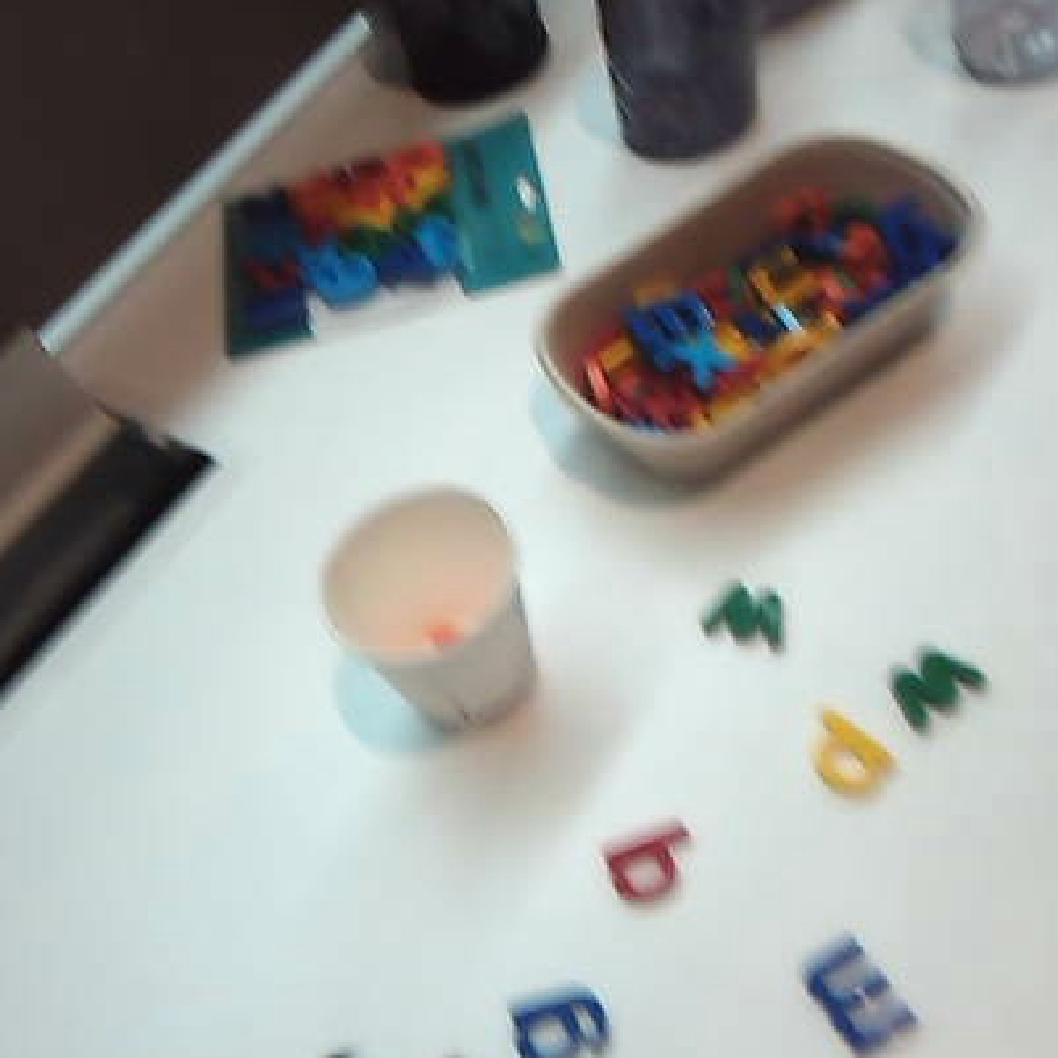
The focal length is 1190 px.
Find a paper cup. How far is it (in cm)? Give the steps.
Pixel: (418, 584)
Endpoints: (405, 497), (446, 725)
Span in the image = √((446 - 405)² + (725 - 497)²) = 232 px
Real span ≈ 9.0 cm
Distance = focal length · real span / span in the image = 1190 · 9.0 / 232 = 46.2 cm
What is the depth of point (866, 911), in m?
0.409
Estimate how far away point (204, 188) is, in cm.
69.0
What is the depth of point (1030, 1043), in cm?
37.8
